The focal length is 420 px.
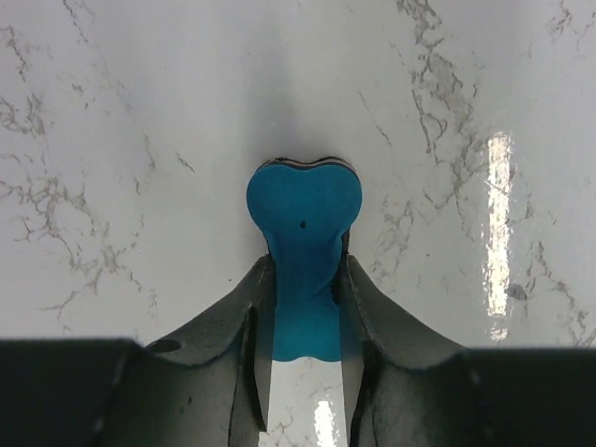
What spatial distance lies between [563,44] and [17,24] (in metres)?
0.19

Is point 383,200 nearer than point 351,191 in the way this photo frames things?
No

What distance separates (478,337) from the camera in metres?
0.17

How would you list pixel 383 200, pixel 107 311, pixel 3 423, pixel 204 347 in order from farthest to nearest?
pixel 107 311
pixel 383 200
pixel 204 347
pixel 3 423

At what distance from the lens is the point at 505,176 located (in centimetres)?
14.8

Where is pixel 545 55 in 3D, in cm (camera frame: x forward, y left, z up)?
(13.5, -8.2, 5.6)

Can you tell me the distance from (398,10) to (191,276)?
0.12 metres

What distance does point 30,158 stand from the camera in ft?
0.53

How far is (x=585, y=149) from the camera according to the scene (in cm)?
14.3

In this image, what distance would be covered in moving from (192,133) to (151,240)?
0.153 feet

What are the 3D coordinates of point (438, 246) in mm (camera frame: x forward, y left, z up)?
(158, -54, -9)

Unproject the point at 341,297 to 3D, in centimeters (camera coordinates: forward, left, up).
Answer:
(13.7, -1.4, -2.4)

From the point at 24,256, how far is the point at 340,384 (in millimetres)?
143

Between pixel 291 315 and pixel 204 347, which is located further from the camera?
pixel 291 315

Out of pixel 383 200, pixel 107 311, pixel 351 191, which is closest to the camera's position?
pixel 351 191

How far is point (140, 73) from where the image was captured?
14.9 cm

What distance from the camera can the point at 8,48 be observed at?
0.15 metres

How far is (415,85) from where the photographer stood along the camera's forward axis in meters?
0.14

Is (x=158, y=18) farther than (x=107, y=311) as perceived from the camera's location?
No

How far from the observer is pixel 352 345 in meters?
0.10

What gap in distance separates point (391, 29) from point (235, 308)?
4.06 inches

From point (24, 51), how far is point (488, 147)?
0.17 meters

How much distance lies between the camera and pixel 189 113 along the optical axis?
152mm
